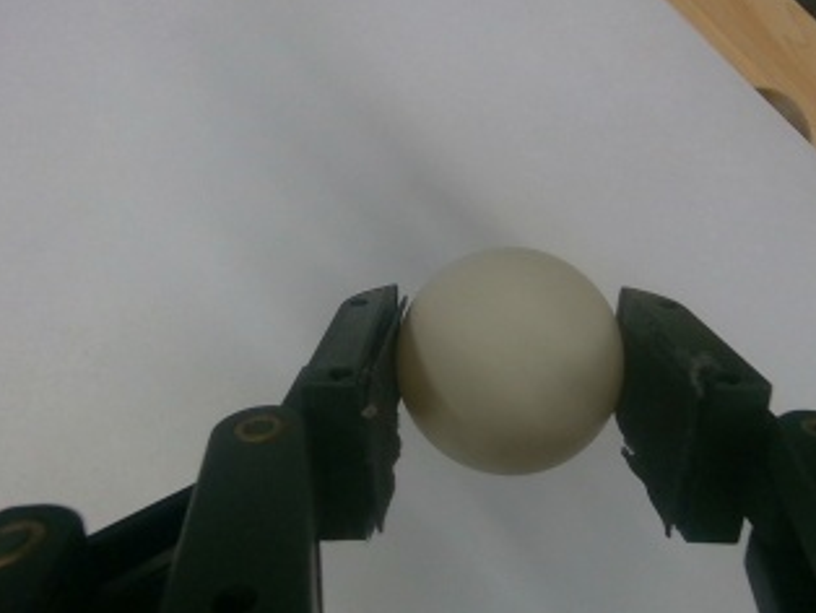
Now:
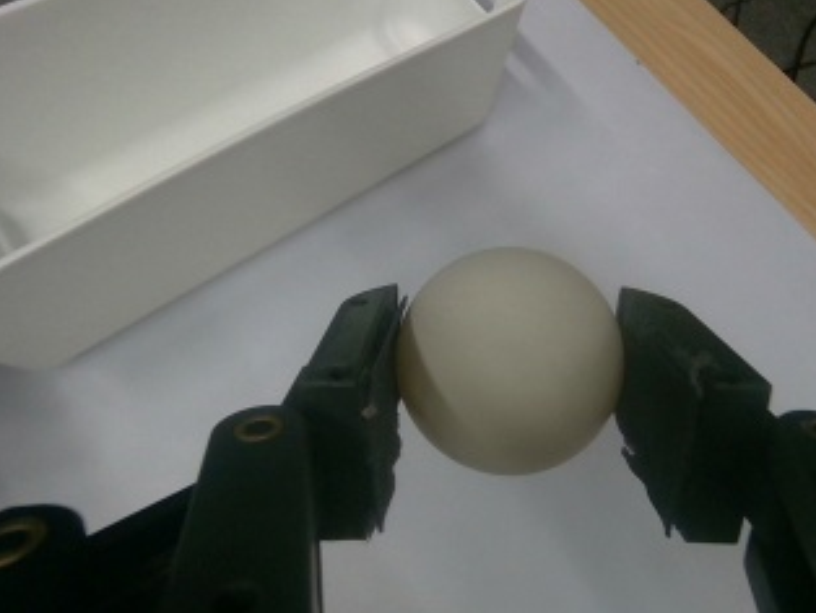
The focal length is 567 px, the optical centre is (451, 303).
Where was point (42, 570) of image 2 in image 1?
on the gripper
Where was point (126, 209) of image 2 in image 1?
out of view
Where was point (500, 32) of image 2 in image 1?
out of view
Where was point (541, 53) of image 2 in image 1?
out of view
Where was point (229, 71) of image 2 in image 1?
out of view
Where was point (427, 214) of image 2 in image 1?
out of view
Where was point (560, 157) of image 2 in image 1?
out of view
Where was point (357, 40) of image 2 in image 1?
out of view
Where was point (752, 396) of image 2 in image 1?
on the gripper
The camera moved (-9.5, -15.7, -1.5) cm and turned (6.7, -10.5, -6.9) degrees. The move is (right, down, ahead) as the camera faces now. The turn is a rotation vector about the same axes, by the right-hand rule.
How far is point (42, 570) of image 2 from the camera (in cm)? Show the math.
Same point in image 1: it moves with the camera, so can't triangulate
Estimated depth ≈ 5.2 cm
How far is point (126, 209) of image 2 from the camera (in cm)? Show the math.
Same point in image 1: out of view, so can't triangulate
Estimated depth ≈ 18.9 cm
